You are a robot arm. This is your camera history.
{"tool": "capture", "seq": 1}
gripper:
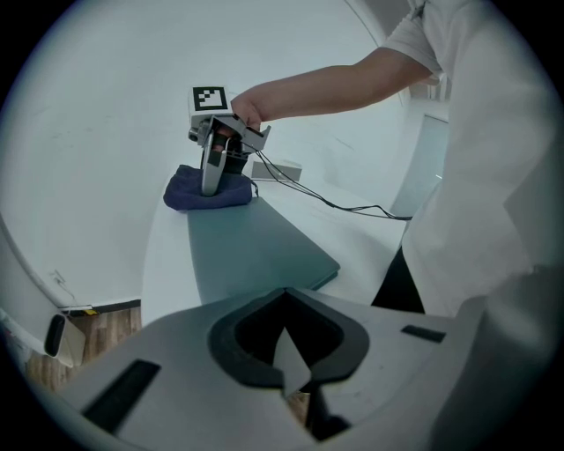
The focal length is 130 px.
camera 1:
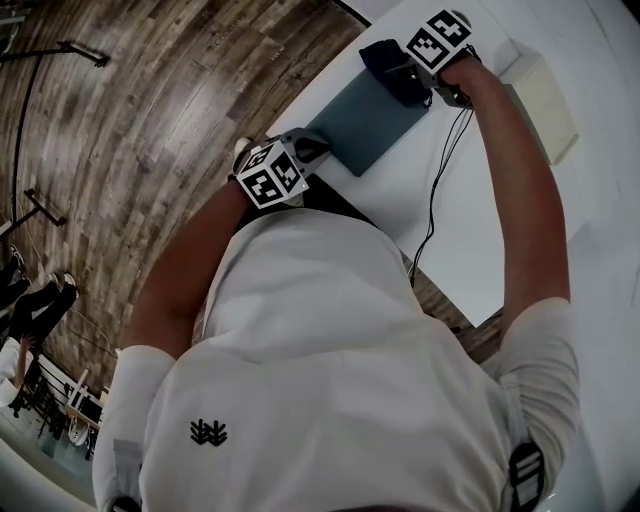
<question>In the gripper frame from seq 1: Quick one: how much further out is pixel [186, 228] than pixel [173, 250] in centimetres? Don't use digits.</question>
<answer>three centimetres</answer>
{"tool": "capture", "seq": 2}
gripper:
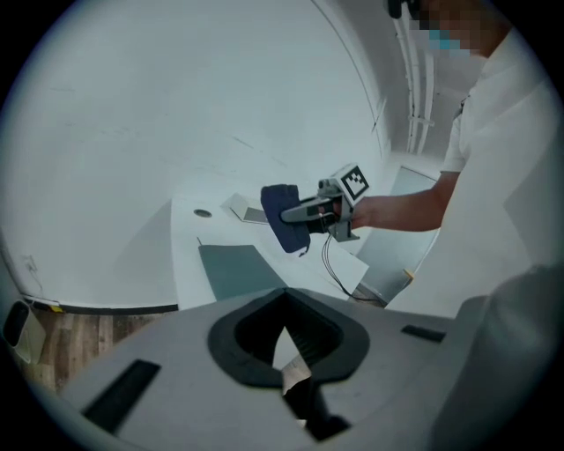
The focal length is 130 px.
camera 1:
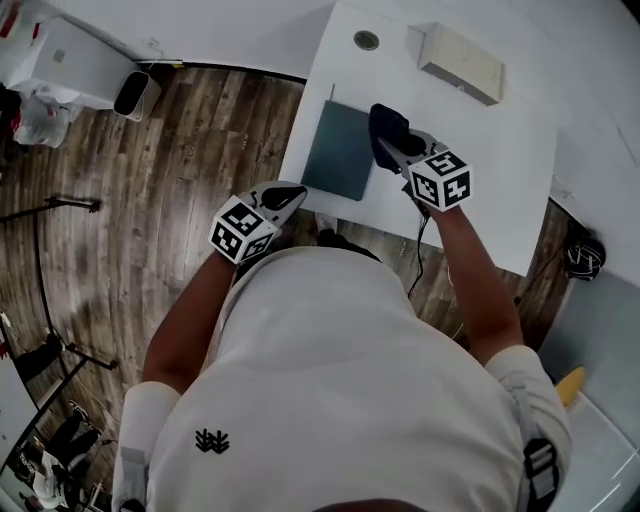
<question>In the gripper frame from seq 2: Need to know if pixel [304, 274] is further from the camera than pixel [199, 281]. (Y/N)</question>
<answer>Y</answer>
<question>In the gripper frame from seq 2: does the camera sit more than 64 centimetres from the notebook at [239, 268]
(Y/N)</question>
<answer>N</answer>
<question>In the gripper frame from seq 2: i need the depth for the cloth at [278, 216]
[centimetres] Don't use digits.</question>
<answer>twenty-six centimetres</answer>
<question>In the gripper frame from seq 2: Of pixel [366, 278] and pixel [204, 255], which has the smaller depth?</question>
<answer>pixel [204, 255]</answer>
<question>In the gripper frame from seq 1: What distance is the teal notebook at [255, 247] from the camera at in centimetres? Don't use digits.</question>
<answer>fifteen centimetres</answer>
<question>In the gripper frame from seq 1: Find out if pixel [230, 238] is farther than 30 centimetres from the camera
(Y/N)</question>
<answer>N</answer>
